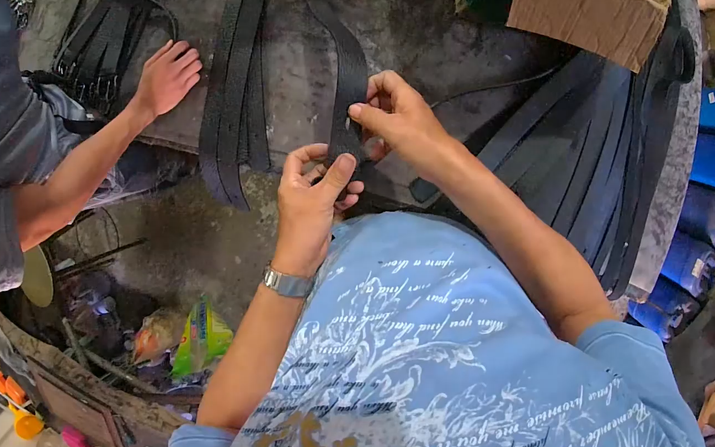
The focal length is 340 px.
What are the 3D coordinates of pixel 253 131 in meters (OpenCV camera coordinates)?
(-0.159, -0.144, 0.497)

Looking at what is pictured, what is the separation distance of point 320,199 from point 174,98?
1.104 ft

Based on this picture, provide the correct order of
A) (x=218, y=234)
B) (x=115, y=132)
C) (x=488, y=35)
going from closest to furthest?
(x=115, y=132) < (x=488, y=35) < (x=218, y=234)

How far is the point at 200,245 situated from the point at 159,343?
0.480m

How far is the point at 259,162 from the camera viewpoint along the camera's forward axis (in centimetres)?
51.1

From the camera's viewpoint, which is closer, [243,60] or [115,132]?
[115,132]

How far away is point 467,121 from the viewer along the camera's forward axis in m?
0.493

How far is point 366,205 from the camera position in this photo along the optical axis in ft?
1.713

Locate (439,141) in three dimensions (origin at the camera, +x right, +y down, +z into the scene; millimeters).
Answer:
(80, -80, 317)

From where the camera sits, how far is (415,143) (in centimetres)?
31.7

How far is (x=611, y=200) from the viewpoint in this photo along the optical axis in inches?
18.71

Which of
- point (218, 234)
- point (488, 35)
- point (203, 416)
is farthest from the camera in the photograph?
point (218, 234)

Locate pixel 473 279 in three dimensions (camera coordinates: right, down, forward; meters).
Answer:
(0.105, 0.049, 0.290)

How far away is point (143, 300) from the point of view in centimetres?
141.6

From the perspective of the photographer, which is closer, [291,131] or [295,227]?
[295,227]

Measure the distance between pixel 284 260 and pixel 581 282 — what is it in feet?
1.039

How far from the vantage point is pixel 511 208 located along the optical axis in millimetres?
314

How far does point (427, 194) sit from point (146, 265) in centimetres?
143.6

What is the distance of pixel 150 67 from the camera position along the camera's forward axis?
43.9 centimetres

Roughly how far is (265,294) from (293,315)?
0.127 feet

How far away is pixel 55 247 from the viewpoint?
45.62 inches

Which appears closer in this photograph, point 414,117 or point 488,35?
point 414,117

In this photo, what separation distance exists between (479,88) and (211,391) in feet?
1.826
